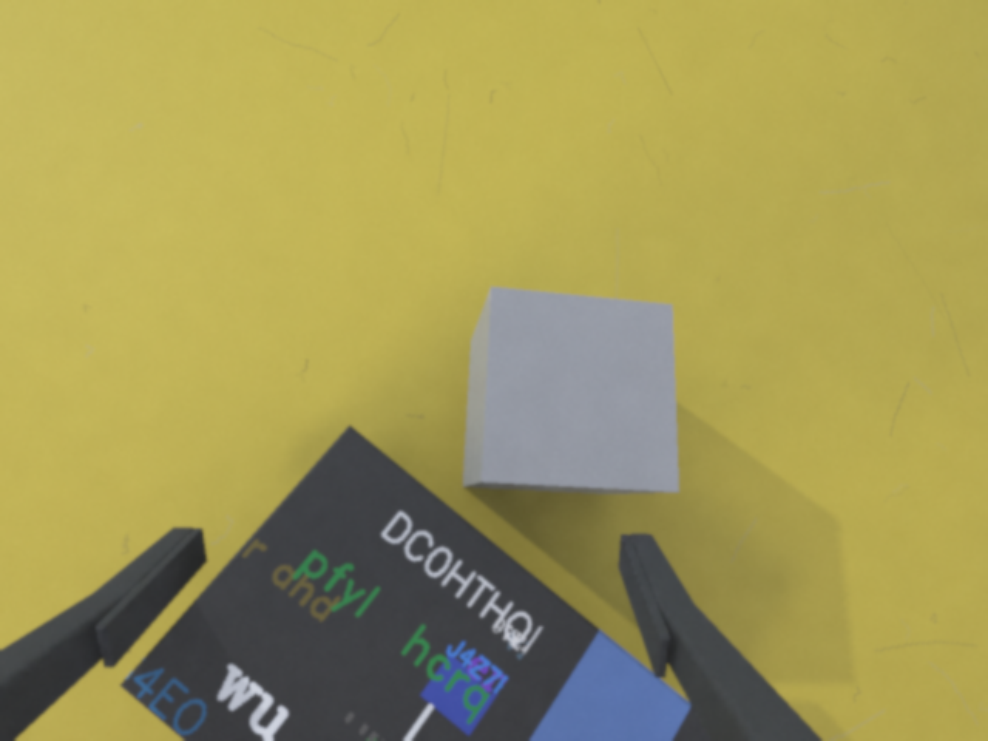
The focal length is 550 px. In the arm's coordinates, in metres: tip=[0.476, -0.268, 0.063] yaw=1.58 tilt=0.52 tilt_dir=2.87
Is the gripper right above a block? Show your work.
Block: pixel (571, 395)
Where the gripper would land: (411, 538)
Error right in the picture ≈ 0.036 m
Error up in the picture ≈ 0.036 m
Picture right, in the arm's axes = (cos(yaw), sin(yaw)) = (cos(1.58), sin(1.58)) = (-0.009, 1.000)
Picture up, in the arm's axes = (-sin(yaw), cos(yaw)) = (-1.000, -0.009)
Move = error right * picture right + error up * picture up = 0.036 * (-0.009, 1.000) + 0.036 * (-1.000, -0.009) = (-0.036, 0.036) m
Goal = tip + move = (0.476, -0.268) + (-0.036, 0.036) = (0.440, -0.232) m
Length of the move = sqrt((-0.036)^2 + 0.036^2) = 0.051 m
Lined up (within 0.02 m)? 0.051 >= 0.02, so no
